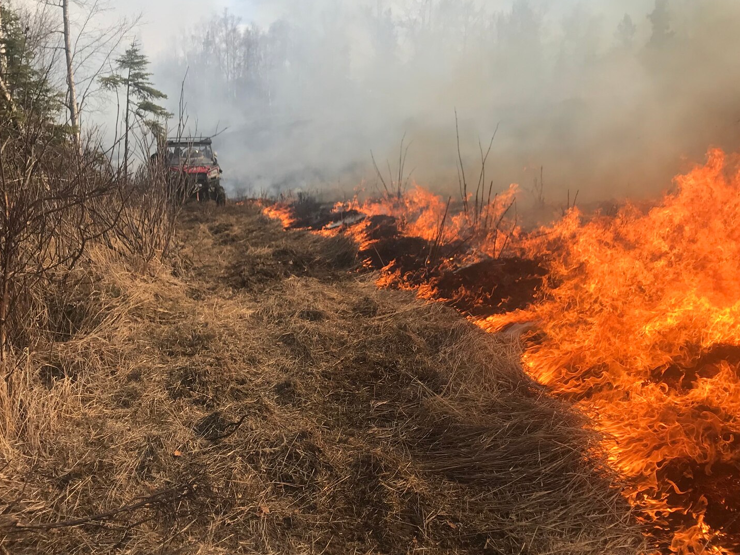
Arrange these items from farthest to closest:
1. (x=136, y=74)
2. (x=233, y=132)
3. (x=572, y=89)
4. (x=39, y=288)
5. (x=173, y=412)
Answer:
1. (x=233, y=132)
2. (x=136, y=74)
3. (x=572, y=89)
4. (x=39, y=288)
5. (x=173, y=412)

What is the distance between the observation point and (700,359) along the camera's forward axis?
154 inches

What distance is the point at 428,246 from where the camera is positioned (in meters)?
8.97

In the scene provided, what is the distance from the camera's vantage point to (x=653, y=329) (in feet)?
14.4

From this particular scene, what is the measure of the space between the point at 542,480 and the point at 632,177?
34.7ft

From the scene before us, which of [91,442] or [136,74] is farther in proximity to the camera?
[136,74]

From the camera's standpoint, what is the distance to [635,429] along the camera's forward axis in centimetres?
347

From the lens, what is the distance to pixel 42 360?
416 centimetres

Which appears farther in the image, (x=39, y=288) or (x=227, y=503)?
(x=39, y=288)

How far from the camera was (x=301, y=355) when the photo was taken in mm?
5121

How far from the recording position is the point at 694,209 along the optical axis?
21.2ft

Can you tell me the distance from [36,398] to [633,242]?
7.00 metres

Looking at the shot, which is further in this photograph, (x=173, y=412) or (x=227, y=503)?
(x=173, y=412)

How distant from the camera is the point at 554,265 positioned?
22.8ft

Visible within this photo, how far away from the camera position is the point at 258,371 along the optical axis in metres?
4.70

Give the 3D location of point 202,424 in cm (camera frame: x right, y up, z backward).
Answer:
(-137, -121, -380)

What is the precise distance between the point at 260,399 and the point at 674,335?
3823mm

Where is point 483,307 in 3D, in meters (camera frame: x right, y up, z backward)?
(1.57, -0.43, -6.42)

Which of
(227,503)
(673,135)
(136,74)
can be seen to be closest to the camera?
(227,503)

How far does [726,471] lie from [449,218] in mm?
8362

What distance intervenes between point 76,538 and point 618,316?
4.95 meters

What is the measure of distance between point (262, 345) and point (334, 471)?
2.37m

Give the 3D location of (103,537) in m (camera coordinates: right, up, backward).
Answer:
(-1.47, -1.44, -2.53)
